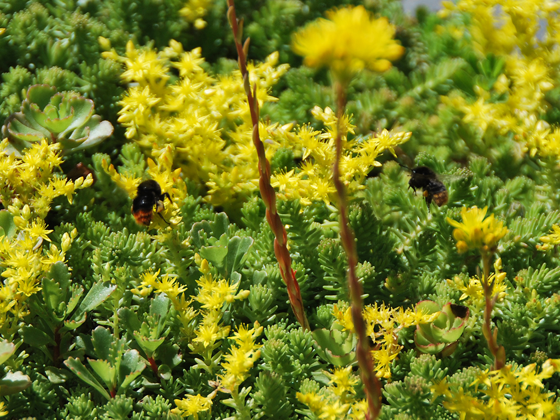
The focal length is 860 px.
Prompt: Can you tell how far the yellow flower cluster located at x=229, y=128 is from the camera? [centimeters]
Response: ~45.7 cm.

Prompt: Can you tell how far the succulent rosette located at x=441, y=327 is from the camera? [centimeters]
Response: ~36.1 cm.

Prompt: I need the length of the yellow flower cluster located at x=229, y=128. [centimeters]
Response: ~14.2 cm.

